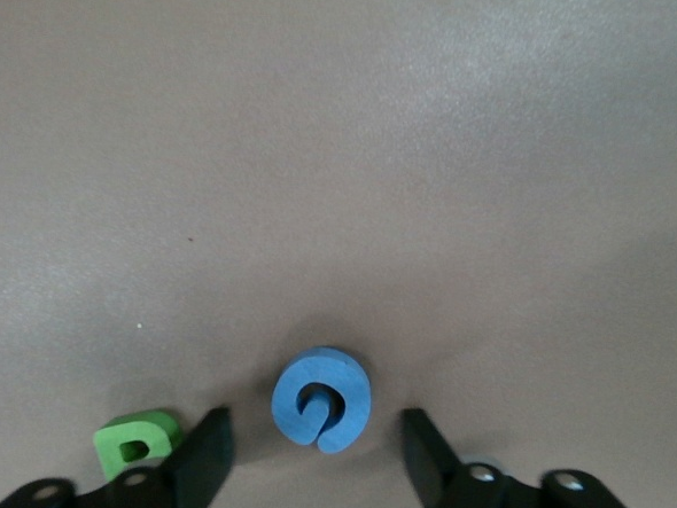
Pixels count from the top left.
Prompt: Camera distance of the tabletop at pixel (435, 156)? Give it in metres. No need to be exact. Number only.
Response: 0.14

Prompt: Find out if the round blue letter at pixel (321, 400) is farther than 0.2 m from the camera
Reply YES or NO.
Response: NO

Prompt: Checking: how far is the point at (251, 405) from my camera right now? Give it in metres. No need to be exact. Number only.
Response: 0.15

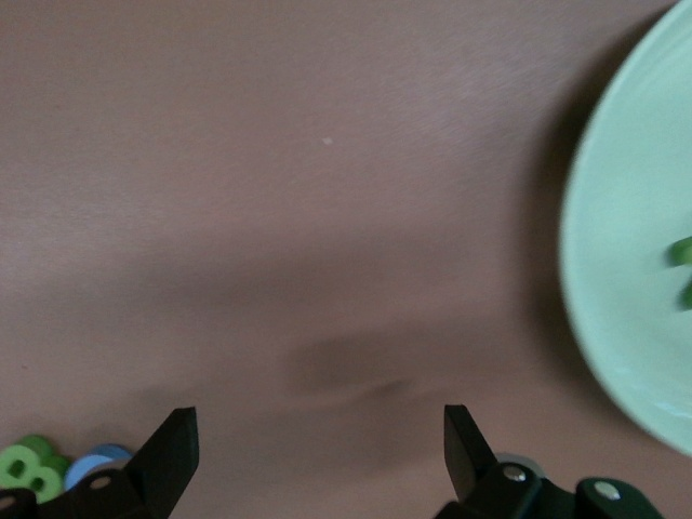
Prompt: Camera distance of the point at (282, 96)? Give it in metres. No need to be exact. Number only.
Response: 0.17

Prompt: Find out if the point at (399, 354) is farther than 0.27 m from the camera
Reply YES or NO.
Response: NO

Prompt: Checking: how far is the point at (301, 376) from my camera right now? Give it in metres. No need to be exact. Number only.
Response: 0.19

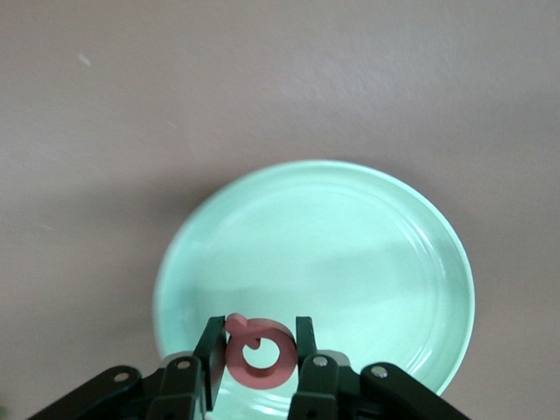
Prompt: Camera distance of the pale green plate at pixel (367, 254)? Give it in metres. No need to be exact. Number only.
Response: 0.22

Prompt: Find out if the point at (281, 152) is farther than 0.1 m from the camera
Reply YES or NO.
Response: YES

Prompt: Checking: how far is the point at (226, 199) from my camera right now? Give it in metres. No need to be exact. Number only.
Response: 0.20

